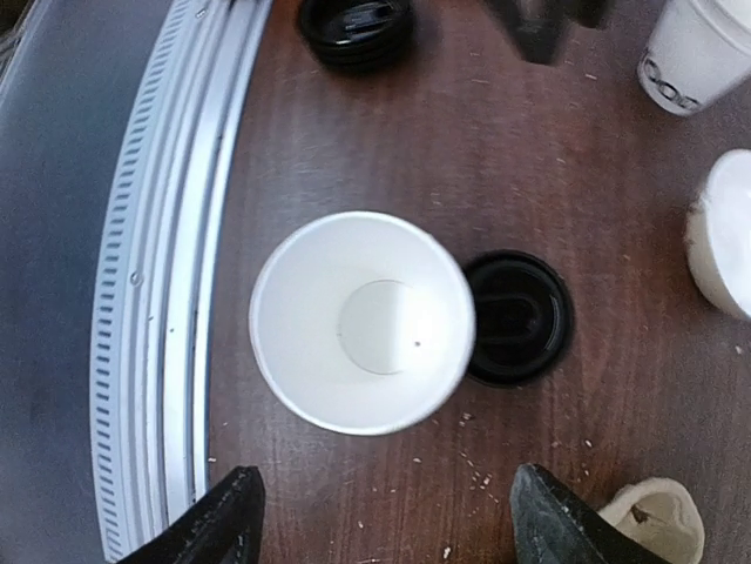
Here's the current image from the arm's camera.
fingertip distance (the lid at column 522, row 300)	0.170 meters
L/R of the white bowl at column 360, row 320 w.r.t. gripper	left
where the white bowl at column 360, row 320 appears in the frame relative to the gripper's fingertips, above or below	above
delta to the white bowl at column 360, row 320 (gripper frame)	0.016 meters left, 0.043 meters down, 0.167 meters forward
